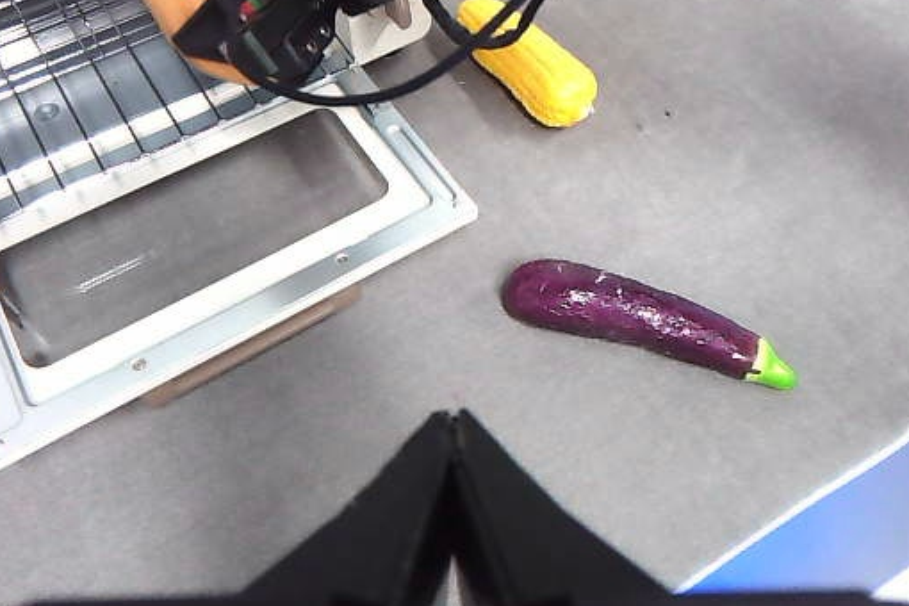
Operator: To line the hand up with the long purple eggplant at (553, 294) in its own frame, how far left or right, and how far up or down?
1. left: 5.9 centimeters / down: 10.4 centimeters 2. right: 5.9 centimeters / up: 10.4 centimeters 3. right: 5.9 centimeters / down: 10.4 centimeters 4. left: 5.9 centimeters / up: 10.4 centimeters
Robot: 3.
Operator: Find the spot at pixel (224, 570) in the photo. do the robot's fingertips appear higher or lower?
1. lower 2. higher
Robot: 2.
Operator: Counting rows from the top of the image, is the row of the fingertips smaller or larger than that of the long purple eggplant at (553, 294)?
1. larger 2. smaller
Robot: 1.
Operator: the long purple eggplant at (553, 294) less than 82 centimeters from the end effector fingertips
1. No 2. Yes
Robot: 2.
